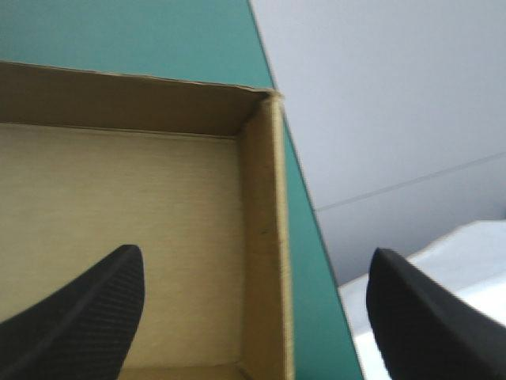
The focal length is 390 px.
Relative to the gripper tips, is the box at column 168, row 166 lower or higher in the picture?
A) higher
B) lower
A
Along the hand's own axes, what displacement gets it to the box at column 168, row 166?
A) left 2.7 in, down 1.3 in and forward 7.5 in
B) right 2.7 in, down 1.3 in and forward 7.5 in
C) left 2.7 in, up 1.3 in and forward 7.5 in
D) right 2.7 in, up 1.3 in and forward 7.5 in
A
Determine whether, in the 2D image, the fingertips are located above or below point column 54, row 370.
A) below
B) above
B
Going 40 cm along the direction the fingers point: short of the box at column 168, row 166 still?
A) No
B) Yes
A
